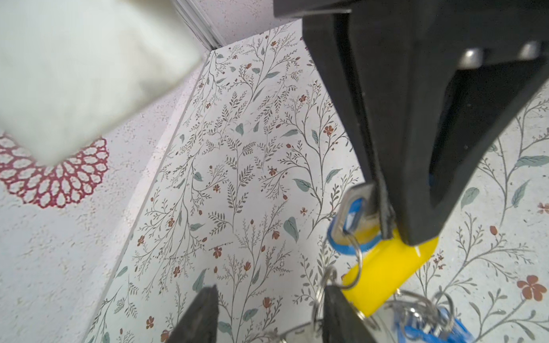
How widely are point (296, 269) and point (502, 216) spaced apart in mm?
221

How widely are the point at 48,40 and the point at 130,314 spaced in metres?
0.515

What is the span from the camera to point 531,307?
0.233 m

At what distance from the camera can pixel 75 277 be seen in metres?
0.498

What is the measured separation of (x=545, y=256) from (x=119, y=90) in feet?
1.104

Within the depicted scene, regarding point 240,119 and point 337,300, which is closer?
point 337,300

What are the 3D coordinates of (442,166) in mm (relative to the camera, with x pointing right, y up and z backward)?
(57, 2, -91)

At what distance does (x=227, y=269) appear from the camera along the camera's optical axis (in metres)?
0.392

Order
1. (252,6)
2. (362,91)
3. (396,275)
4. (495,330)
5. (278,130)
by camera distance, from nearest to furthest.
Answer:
1. (362,91)
2. (396,275)
3. (495,330)
4. (278,130)
5. (252,6)

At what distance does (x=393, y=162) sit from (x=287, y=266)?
0.297 meters

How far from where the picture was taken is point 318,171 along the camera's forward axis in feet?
1.273

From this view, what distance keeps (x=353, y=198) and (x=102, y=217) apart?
0.585 metres

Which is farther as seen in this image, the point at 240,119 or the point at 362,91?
the point at 240,119

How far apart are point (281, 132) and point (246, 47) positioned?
305 millimetres

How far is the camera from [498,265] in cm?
25.3

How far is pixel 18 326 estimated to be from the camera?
432mm

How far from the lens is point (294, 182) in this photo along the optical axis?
0.400 metres

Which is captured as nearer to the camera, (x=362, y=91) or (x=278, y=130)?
(x=362, y=91)

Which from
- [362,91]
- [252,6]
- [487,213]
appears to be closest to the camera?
[362,91]

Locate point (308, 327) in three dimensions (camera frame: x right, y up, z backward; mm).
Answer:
(37, -159, -308)

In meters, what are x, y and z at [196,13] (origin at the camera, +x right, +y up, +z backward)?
(-0.216, 0.406, -0.693)

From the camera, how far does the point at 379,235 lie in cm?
9.7

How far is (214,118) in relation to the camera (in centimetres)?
57.4
